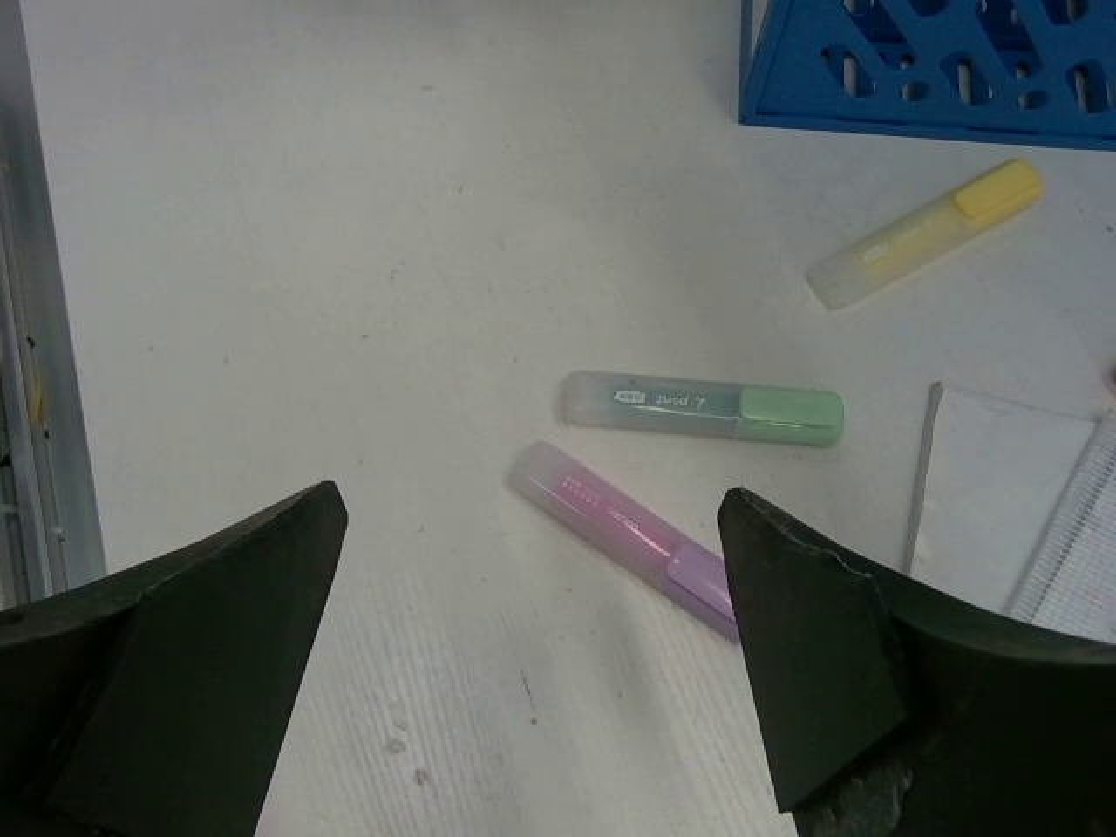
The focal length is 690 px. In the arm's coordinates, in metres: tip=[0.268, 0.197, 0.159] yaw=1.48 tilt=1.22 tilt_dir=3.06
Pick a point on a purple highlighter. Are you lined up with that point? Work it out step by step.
Purple highlighter: pixel (646, 544)
Where the gripper would land if lowered straight down: (547, 581)
Error right in the picture ≈ 0.039 m
Error up in the picture ≈ 0.014 m
Picture right, in the arm's axes = (cos(yaw), sin(yaw)) = (cos(1.48), sin(1.48)) = (0.091, 0.996)
Picture up, in the arm's axes = (-sin(yaw), cos(yaw)) = (-0.996, 0.091)
Move = error right · picture right + error up · picture up = 0.039 · (0.091, 0.996) + 0.014 · (-0.996, 0.091) = (-0.010, 0.040) m
Goal = tip + move = (0.268, 0.197) + (-0.010, 0.040) = (0.258, 0.237) m
Length of the move = √((-0.010)² + 0.040²) = 0.041 m
Lined up (within 0.02 m)? 0.041 ≥ 0.02, so no
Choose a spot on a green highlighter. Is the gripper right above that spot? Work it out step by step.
Green highlighter: pixel (598, 400)
Where the gripper would land if lowered straight down: (547, 581)
Error right in the picture ≈ 0.021 m
Error up in the picture ≈ 0.075 m
Picture right, in the arm's axes = (cos(yaw), sin(yaw)) = (cos(1.48), sin(1.48)) = (0.091, 0.996)
Picture up, in the arm's axes = (-sin(yaw), cos(yaw)) = (-0.996, 0.091)
Move = error right · picture right + error up · picture up = 0.021 · (0.091, 0.996) + 0.075 · (-0.996, 0.091) = (-0.073, 0.028) m
Goal = tip + move = (0.268, 0.197) + (-0.073, 0.028) = (0.195, 0.225) m
Length of the move = √((-0.073)² + 0.028²) = 0.078 m
Lined up (within 0.02 m)? 0.078 ≥ 0.02, so no
